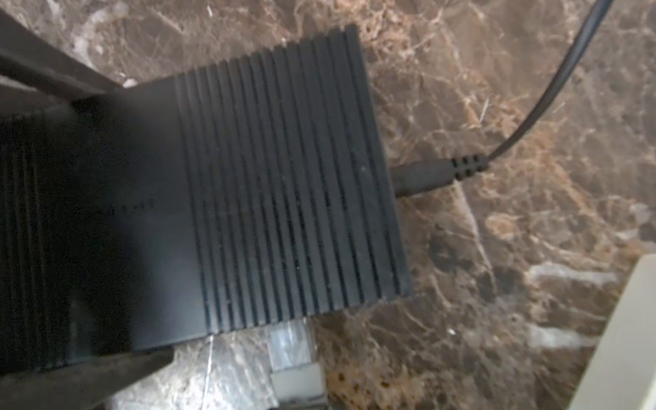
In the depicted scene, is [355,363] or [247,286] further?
[355,363]

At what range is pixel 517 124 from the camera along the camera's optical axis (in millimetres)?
117

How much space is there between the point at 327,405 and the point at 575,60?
4.60 inches

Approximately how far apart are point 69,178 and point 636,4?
173mm

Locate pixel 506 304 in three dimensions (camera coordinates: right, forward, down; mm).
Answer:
(51, 108, 27)

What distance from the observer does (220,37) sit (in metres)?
0.130

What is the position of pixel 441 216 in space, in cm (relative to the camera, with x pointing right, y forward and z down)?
(3.4, 11.4, 0.3)

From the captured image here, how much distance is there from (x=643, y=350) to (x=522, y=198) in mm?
44

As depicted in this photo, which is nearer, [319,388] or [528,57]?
[319,388]

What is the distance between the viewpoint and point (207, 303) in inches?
3.42

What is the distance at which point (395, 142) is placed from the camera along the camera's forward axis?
0.119 m

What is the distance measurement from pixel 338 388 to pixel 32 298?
0.085 metres

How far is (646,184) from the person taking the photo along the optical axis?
11.1 cm

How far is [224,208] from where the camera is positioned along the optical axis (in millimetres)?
89

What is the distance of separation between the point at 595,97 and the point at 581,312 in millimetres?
60

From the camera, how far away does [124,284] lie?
0.089 m

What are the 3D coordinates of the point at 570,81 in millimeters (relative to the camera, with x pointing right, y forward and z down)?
(74, 118, -35)

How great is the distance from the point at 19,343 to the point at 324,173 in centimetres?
8.7

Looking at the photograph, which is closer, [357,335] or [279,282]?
[279,282]

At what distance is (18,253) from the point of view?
92 millimetres

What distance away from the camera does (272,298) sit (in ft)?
0.279
